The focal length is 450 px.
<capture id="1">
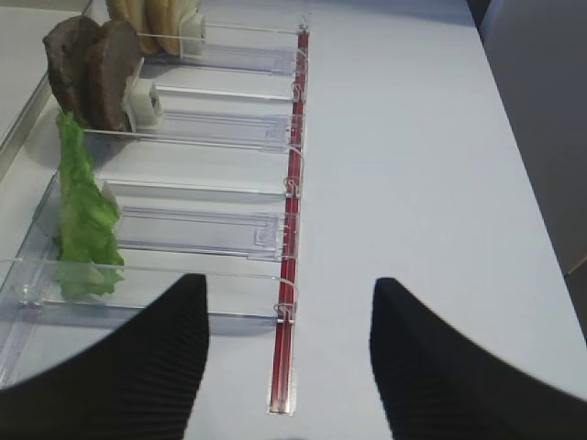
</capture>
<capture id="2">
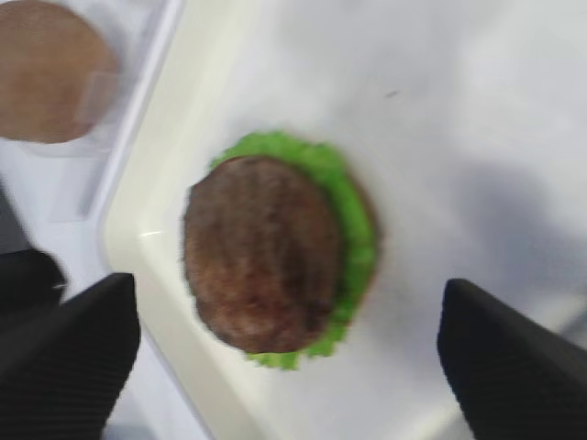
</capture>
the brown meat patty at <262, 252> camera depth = 179 millimetres
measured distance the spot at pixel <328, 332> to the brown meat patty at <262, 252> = 56 millimetres
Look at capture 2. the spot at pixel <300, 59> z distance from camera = 226 millimetres
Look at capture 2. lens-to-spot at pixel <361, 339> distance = 219 millimetres
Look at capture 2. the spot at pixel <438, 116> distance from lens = 185 millimetres
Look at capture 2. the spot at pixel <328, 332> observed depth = 207 millimetres
